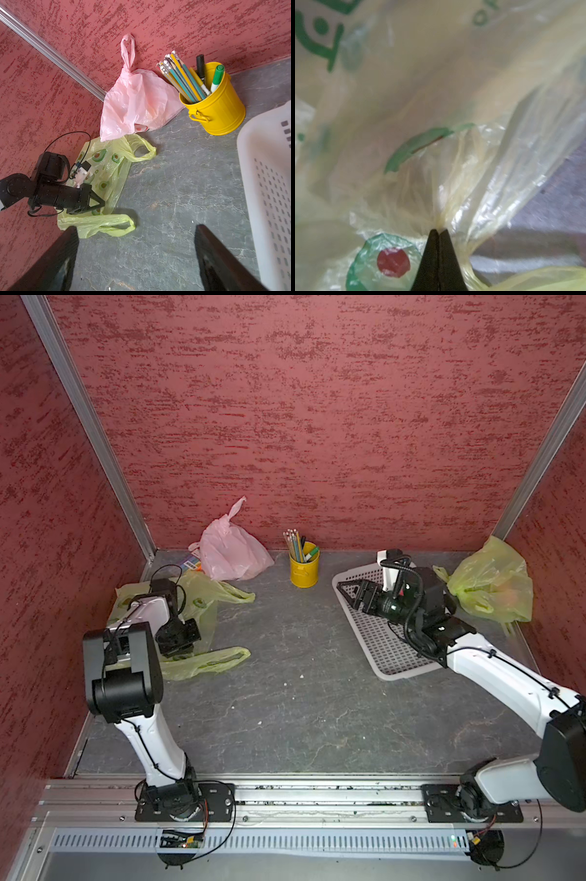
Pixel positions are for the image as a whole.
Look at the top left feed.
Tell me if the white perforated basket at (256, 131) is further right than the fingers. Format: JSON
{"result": true}
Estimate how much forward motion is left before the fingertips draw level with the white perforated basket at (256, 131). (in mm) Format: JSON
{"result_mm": 145}
